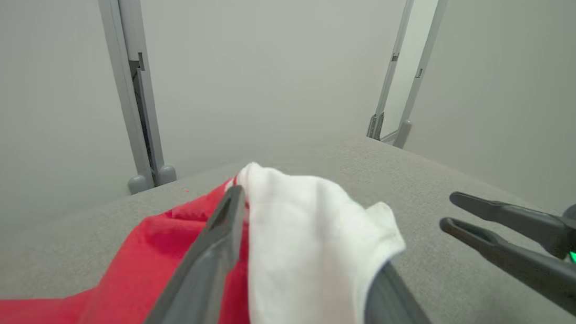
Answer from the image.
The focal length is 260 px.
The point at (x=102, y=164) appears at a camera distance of 54 cm.
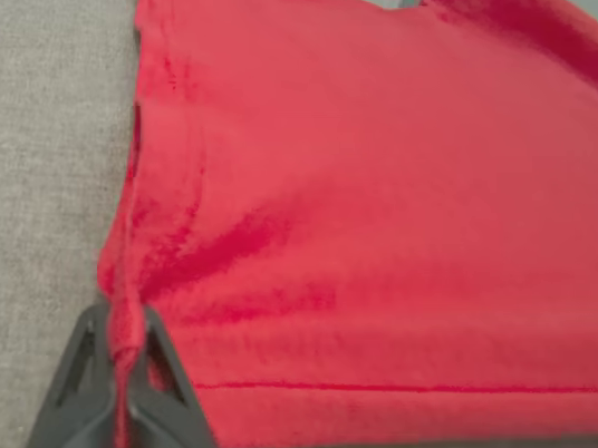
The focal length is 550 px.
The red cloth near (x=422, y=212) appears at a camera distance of 17 cm.
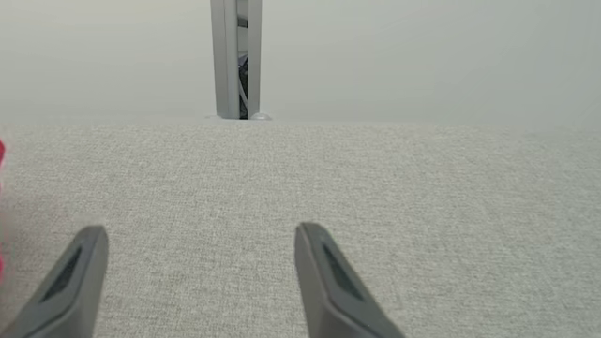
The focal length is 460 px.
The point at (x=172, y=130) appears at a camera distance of 38 cm.
